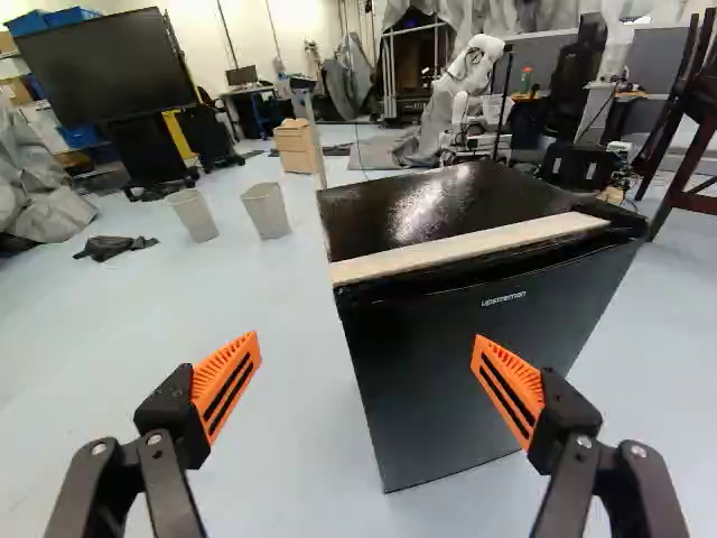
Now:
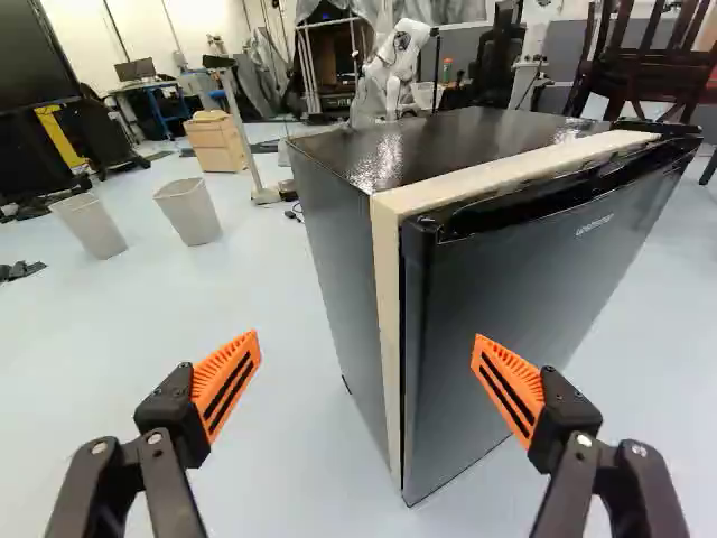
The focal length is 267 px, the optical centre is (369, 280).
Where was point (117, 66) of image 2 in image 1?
[227, 72]
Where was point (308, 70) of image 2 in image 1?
[389, 75]
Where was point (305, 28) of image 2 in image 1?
[390, 35]
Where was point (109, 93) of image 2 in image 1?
[219, 96]
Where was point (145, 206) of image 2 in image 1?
[235, 201]
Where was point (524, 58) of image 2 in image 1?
[600, 79]
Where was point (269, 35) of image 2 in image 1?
[359, 39]
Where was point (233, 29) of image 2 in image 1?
[328, 34]
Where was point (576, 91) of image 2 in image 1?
[668, 110]
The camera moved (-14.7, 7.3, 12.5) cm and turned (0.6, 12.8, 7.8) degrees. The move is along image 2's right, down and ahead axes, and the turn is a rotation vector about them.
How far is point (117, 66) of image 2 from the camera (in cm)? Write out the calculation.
Same point in image 1: (227, 72)
Lens distortion: too large to triangulate
Estimated depth ≈ 445.1 cm
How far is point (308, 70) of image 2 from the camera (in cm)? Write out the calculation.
Same point in image 1: (389, 75)
Lens distortion: small
Without the rotation = (389, 75) rotated by (-0.6, -12.8, -7.8) degrees = (301, 79)
Parallax in y = 79 − 70 = 9 px, too small to triangulate
Estimated depth ≈ 468.4 cm
